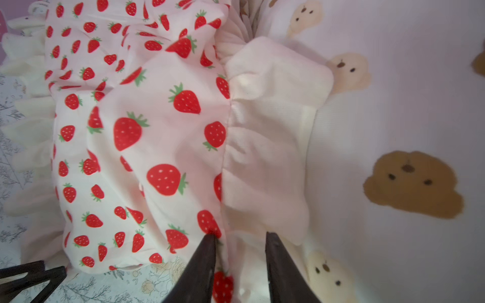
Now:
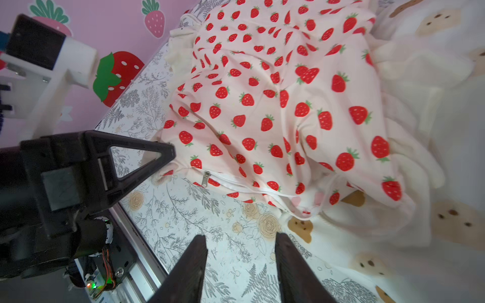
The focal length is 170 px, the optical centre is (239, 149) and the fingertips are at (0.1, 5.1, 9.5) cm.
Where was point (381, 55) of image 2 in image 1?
[239, 65]
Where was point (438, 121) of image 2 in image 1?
[310, 147]
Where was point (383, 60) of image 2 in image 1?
[241, 72]
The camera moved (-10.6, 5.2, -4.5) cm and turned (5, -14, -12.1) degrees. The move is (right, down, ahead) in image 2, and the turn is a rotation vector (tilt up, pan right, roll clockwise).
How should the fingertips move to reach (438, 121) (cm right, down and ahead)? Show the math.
Same point in image 1: (310, 147)
Lens distortion: small
Without the rotation = (310, 147) rotated by (-5, 14, 12.1) degrees = (363, 185)
Shift in x = 363 − 438 = -75 px
Pixels from centre = 363 − 239 = 124 px
Depth = (focal length × move right − pixels from centre × move ahead) / shift = (170 × (-10.6) − 124 × (-4.5)) / (-75) = (-1802 − (-558)) / (-75) = -1244 / (-75) = 16.6 cm
Right of the camera = (x − centre x) × depth / focal length = (438 − 239) × 16.6 / 170 = 19.4 cm
Down from the camera = (y − centre y) × depth / focal length = (121 − 149) × 16.6 / 170 = -2.7 cm
Offset = (right, down, depth) − fingertips = (19.4, -2.7, 16.6) − (0.1, 5.1, 9.5) = (19.3, -7.8, 7.1) cm
Would the fingertips close on that exact spot? no
